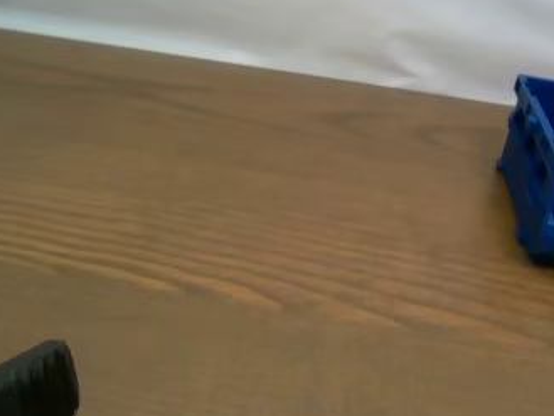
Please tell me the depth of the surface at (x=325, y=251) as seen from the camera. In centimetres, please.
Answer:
37
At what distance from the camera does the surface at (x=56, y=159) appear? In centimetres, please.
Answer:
44
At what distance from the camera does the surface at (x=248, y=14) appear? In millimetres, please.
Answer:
570
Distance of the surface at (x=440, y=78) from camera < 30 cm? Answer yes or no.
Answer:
no
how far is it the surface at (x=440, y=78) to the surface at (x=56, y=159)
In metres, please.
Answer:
0.38
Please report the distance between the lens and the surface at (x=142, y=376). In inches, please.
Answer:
11
